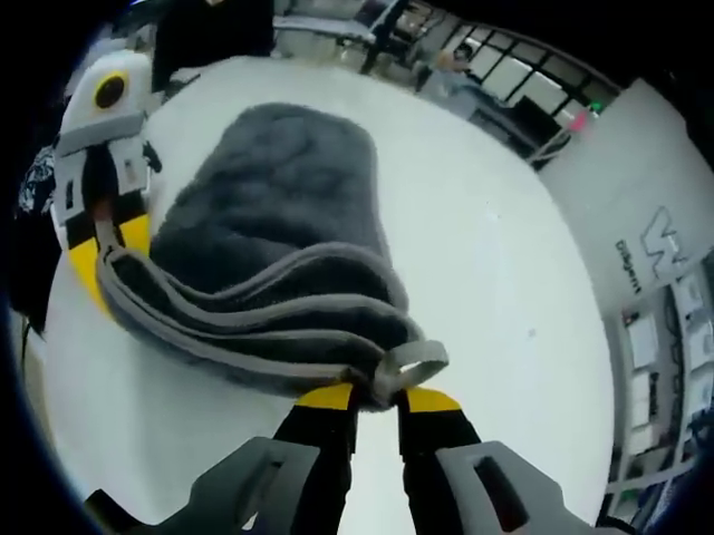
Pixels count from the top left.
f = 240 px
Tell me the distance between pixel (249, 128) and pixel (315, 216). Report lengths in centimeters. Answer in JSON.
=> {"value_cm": 15.0}
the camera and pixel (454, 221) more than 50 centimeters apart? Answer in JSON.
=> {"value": false}
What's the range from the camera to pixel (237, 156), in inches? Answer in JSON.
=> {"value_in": 6.8}
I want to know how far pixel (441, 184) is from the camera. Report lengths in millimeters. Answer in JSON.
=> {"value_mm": 334}
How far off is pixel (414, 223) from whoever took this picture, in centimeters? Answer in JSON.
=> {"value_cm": 26.4}
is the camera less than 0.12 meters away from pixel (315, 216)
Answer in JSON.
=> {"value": false}
